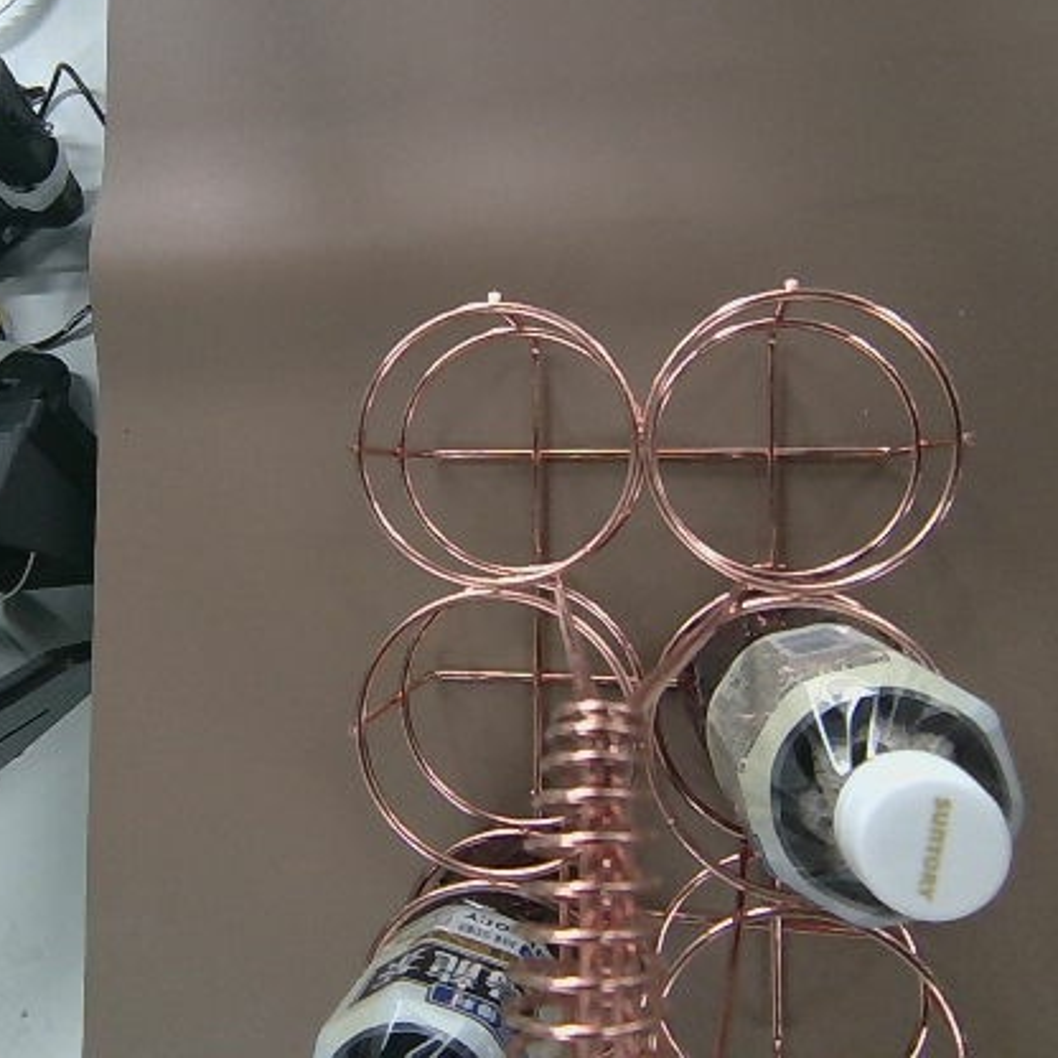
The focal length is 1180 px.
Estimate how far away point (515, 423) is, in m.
0.47
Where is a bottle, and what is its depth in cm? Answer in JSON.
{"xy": [865, 771], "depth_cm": 26.0}
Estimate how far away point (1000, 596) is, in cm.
42.4
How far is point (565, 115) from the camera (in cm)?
47.1
